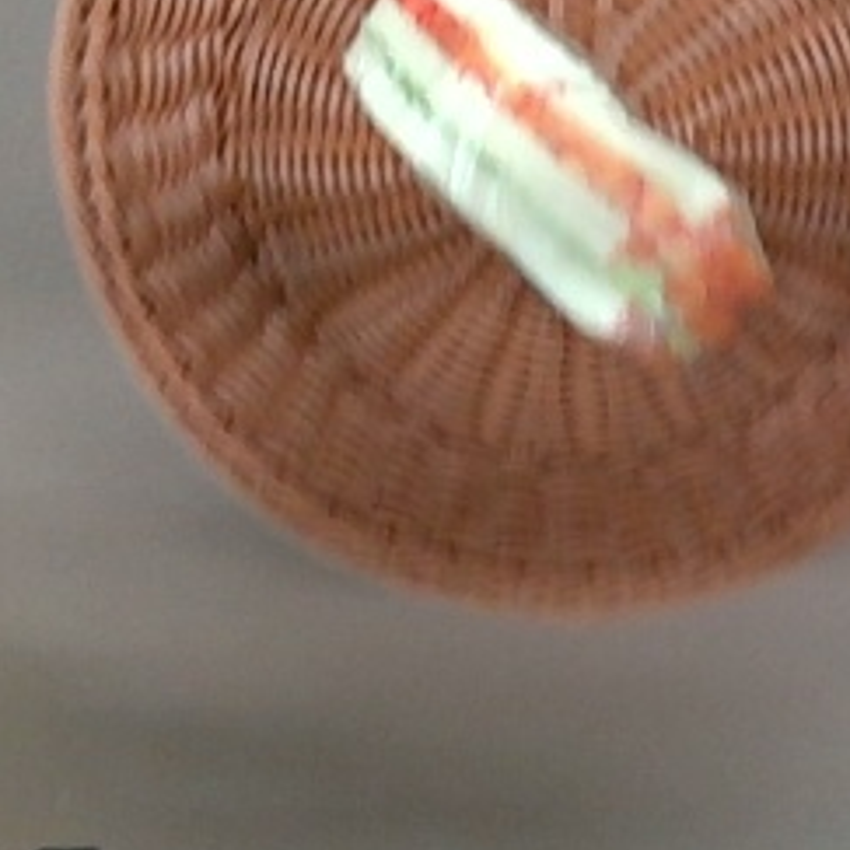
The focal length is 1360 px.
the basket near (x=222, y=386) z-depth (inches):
17
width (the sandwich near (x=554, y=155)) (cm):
5
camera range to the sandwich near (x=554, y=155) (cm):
34
